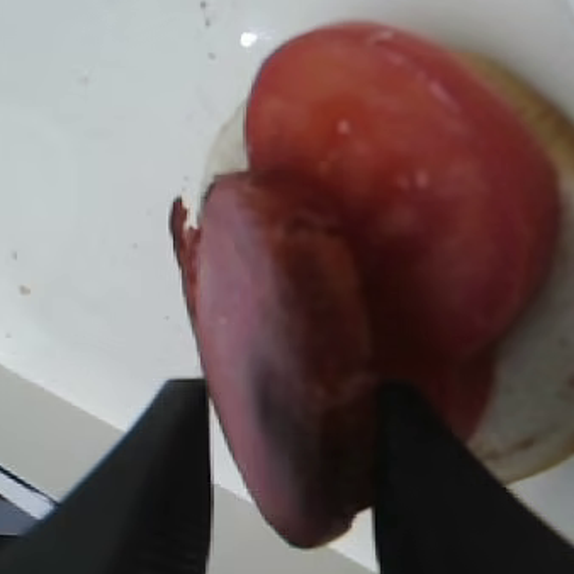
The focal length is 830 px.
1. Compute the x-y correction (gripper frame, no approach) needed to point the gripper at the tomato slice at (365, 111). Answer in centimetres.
1.1 cm to the right, 4.3 cm up
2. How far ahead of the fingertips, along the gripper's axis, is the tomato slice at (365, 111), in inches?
0.9 in
